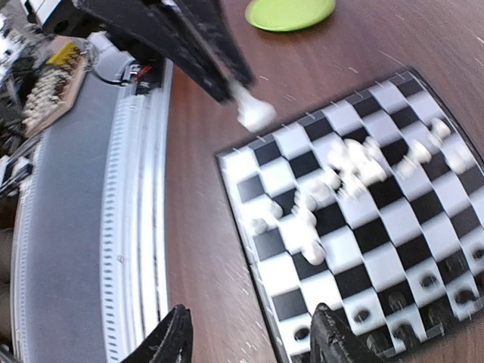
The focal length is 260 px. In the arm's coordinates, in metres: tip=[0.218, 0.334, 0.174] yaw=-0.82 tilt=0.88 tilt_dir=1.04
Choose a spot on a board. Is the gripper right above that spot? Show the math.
Board: at (401, 275)
Where the gripper would land: (301, 298)
Offset right in the picture: about 0.094 m
Offset up in the picture: about 0.010 m
Picture right, in the arm's axes = (cos(yaw), sin(yaw)) = (cos(-0.82), sin(-0.82)) = (0.682, -0.731)
Picture up, in the arm's axes = (-sin(yaw), cos(yaw)) = (0.731, 0.682)
Move = offset right * picture right + offset up * picture up = 0.094 * (0.682, -0.731) + 0.010 * (0.731, 0.682) = (0.071, -0.062) m
Target = tip + move = (0.218, 0.334) + (0.071, -0.062) = (0.289, 0.272) m
Length of the move = sqrt(0.071^2 + (-0.062)^2) = 0.094 m
Lined up (within 0.02 m)? 0.094 >= 0.02, so no
